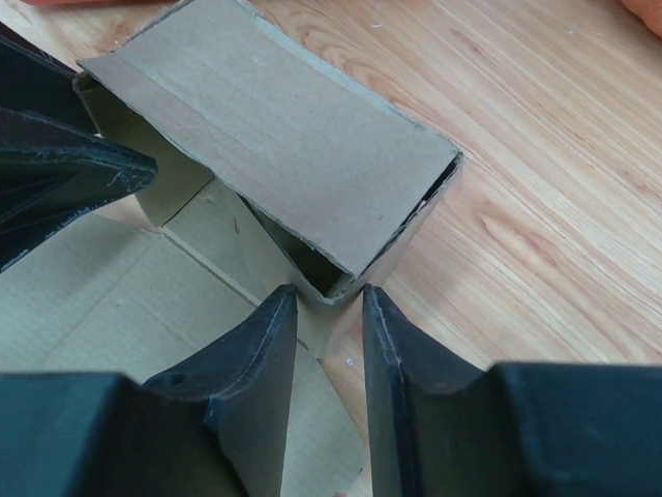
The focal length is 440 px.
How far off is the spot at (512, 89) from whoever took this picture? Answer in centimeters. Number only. 27
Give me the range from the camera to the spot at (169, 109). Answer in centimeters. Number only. 13
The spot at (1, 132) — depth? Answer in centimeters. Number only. 9
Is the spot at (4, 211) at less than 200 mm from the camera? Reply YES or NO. YES
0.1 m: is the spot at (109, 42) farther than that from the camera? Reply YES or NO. YES
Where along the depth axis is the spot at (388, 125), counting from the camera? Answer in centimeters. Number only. 14
